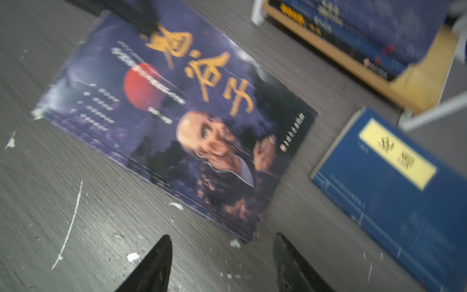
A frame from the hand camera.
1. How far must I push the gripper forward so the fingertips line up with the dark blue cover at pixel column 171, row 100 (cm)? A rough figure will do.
9 cm.
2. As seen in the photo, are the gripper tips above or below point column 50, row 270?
Above.
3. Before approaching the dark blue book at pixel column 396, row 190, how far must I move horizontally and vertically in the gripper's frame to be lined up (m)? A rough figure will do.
Right by 0.22 m, down by 0.05 m.
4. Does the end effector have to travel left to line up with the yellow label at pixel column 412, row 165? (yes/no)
No.
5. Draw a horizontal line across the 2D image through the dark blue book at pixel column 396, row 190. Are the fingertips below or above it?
Below.
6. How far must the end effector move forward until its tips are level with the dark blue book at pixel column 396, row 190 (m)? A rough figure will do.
0.09 m.
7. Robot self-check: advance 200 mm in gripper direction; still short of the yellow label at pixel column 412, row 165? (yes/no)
No.
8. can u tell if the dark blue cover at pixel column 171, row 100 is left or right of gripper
Left.
